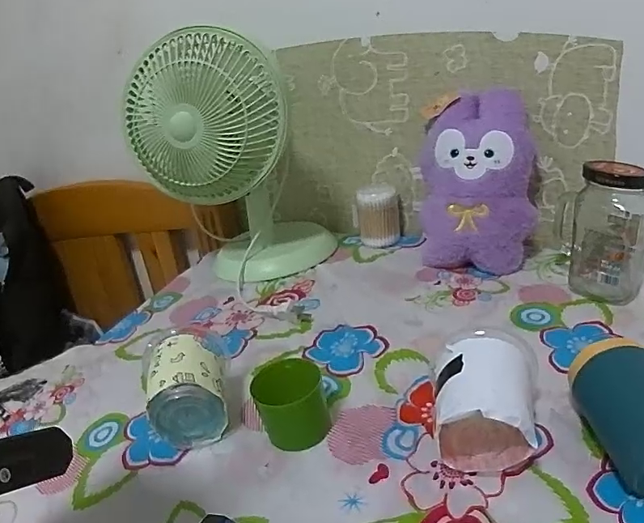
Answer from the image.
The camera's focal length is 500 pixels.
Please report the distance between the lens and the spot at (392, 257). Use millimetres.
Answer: 642 millimetres
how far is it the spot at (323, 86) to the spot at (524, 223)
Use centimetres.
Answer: 34.6 centimetres
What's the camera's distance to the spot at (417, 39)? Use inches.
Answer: 23.7 inches
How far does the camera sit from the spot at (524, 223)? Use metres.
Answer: 0.536 metres
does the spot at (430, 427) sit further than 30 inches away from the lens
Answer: no
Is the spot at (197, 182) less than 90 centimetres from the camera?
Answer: yes
